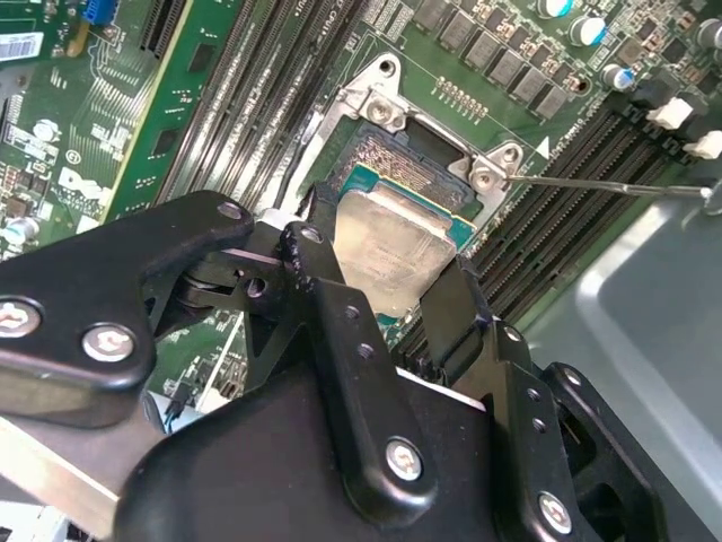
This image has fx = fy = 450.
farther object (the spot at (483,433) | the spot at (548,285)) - the spot at (548,285)
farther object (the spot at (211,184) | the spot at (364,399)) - the spot at (211,184)
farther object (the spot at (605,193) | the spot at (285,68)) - the spot at (605,193)
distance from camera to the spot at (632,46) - 0.148 metres
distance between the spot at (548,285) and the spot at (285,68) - 0.139 metres
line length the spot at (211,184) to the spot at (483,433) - 0.132 metres
